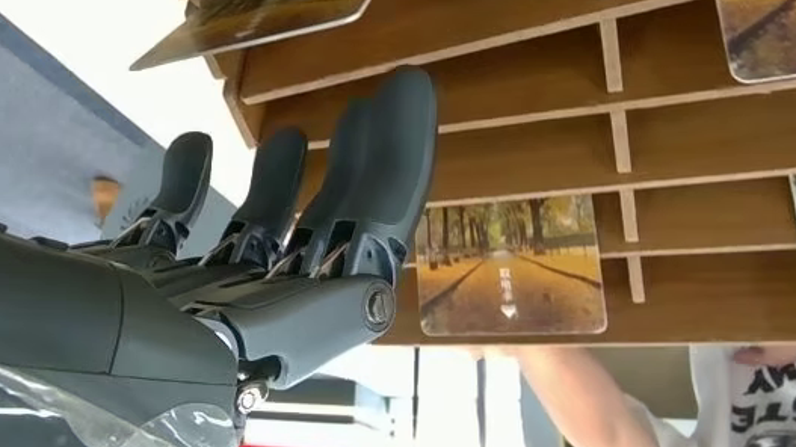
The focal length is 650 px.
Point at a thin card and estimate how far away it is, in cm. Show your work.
Location: (509, 257)
Endpoints: (419, 277), (598, 263)
Span in the image = √((598 - 419)² + (277 - 263)²) = 180 px
True span ≈ 5.2 cm
Distance from the camera = focal length · true span / span in the image = 650 · 5.2 / 180 = 18.8 cm
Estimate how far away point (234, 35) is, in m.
0.135
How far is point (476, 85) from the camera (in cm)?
17.4
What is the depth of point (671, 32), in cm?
15.9
